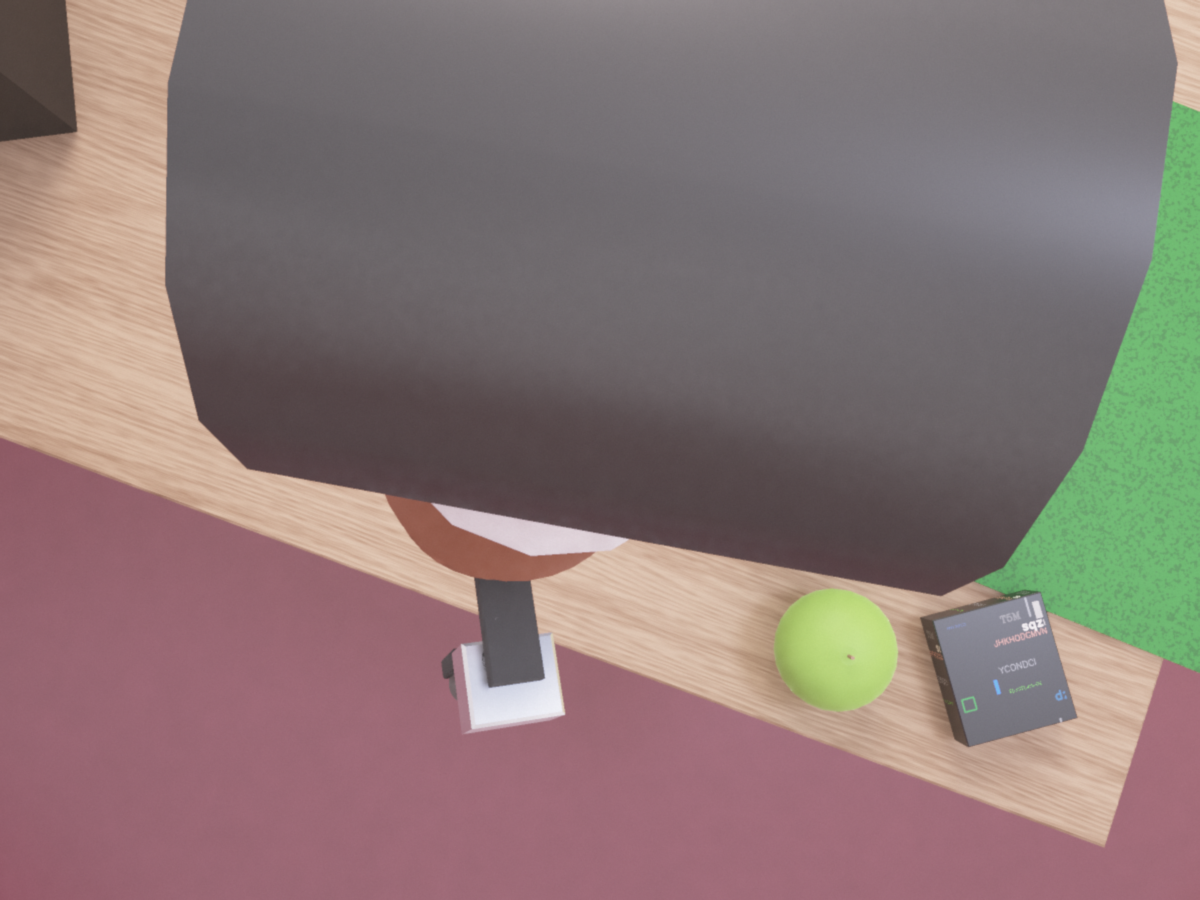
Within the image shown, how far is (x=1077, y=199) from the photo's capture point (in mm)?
113

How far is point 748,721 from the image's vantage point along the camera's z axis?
1.614 m

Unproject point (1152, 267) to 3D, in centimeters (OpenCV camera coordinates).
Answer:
(40.4, -13.3, 72.9)

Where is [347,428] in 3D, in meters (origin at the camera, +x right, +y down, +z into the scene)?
(-0.034, -0.003, 0.136)

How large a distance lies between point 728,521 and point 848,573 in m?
0.028

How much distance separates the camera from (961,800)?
5.265 ft

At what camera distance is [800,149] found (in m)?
0.114

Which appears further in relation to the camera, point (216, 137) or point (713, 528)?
point (713, 528)

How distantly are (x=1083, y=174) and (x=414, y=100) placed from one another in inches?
3.02

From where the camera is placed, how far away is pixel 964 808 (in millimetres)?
1604

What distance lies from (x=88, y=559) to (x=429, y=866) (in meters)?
0.746

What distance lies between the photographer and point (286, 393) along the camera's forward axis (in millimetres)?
133

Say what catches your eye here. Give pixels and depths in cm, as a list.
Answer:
- box [998,667]: 67.8 cm

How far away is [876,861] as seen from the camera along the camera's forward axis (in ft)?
5.237

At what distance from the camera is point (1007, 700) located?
67.6 cm

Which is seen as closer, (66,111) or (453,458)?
(453,458)

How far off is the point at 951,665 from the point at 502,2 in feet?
2.121

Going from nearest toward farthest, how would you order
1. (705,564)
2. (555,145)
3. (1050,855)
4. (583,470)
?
(555,145), (583,470), (705,564), (1050,855)
